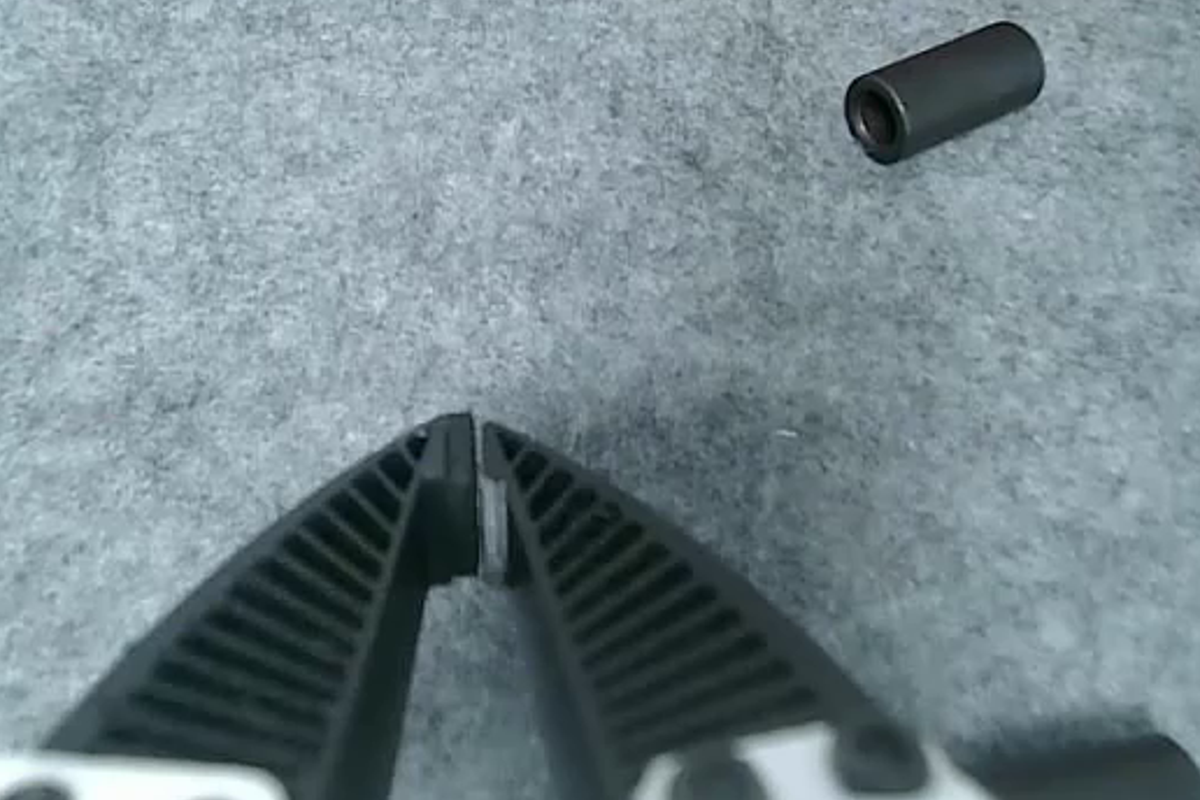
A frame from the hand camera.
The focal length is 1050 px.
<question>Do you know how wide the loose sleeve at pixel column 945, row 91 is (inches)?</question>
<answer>0.7 inches.</answer>
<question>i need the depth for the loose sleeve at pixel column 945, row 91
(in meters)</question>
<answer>0.198 meters.</answer>
